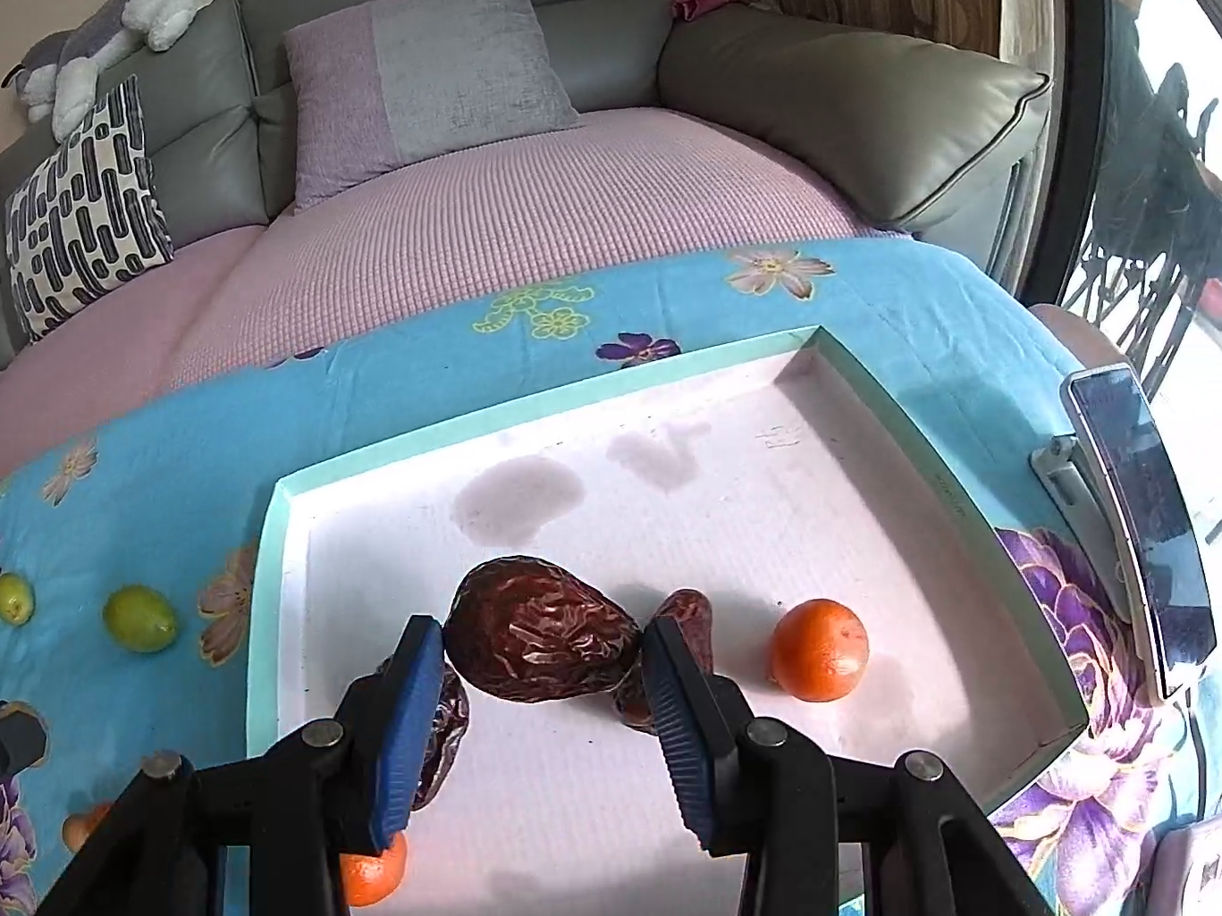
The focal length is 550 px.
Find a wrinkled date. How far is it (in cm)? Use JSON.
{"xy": [527, 631], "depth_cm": 11.3}
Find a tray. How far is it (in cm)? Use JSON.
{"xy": [755, 474], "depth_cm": 23.7}
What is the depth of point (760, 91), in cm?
50.5
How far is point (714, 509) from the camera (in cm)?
23.1
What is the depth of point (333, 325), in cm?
43.4
